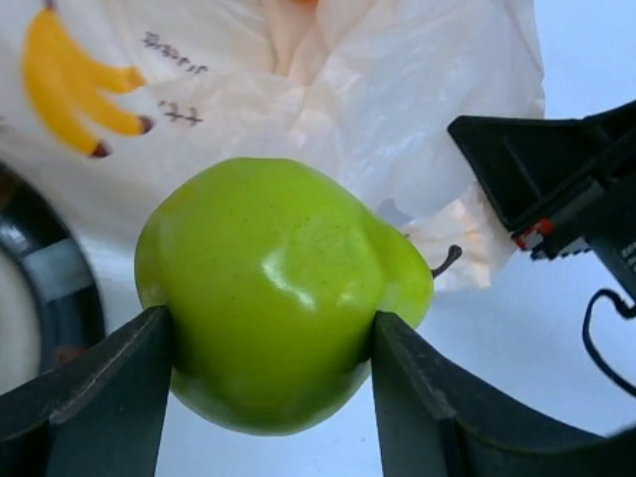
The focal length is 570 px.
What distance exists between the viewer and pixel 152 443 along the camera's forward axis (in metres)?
0.124

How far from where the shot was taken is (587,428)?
50.9 cm

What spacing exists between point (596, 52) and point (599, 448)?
678 mm

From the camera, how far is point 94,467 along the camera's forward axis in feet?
0.289

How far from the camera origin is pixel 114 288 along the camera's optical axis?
318 millimetres

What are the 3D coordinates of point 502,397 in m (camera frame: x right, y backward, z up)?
(0.029, -0.089, -0.025)

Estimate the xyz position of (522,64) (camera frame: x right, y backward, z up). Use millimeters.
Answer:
(111, -311, 94)

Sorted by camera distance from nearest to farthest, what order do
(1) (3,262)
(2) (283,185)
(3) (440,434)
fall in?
1. (3) (440,434)
2. (2) (283,185)
3. (1) (3,262)

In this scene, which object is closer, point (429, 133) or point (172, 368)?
point (172, 368)

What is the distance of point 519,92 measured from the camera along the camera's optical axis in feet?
1.016

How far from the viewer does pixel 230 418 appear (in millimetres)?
142

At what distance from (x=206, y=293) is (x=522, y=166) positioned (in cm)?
21.1

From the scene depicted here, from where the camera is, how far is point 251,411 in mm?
138

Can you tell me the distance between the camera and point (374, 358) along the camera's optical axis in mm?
139

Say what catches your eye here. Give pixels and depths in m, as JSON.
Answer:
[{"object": "glossy yellow-green plastic pear", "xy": [273, 293], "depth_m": 0.132}]

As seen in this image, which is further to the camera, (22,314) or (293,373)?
(22,314)

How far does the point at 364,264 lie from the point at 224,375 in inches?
1.77

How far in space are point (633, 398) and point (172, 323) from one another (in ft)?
1.819
